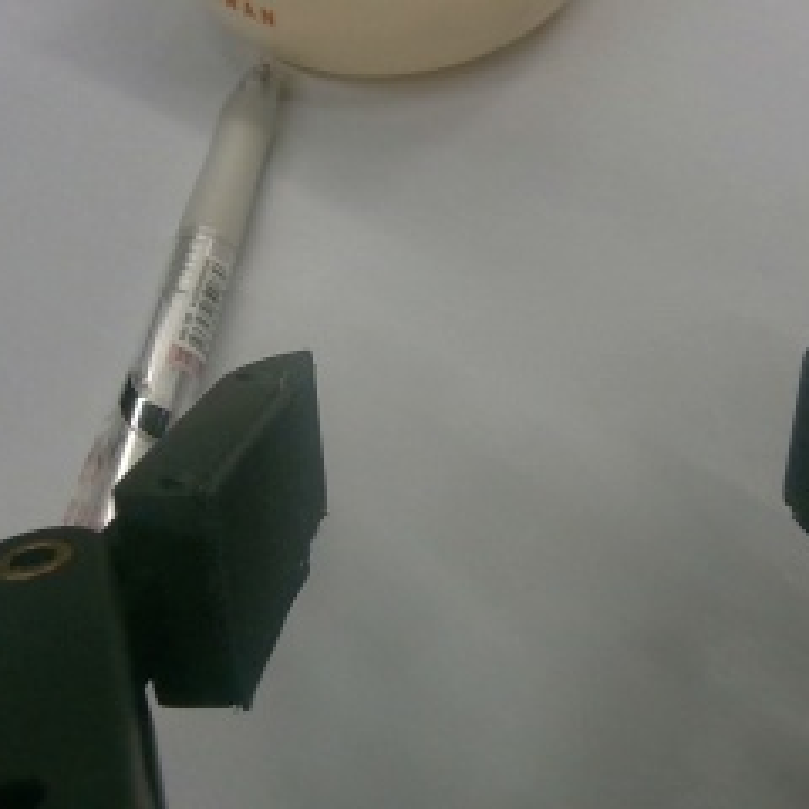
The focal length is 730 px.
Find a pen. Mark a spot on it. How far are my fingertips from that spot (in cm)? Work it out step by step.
Where the fingertips would meet: pixel (561, 460), depth ~ 11.2 cm
Pen: pixel (166, 375), depth ~ 12.9 cm
Forward = object depth - fingertip depth = 12.9 - 11.2 = 1.7 cm
Right of the fingertips ~ -6.8 cm
Down from the fingertips ~ -1.4 cm
Distance = sqrt(forward**2 + right**2 + down**2) = sqrt(1.7**2 + (-6.8)**2 + (-1.4)**2) = 7.1 cm
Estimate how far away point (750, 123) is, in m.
0.161
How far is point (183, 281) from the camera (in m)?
0.136
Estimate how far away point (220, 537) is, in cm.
6.9
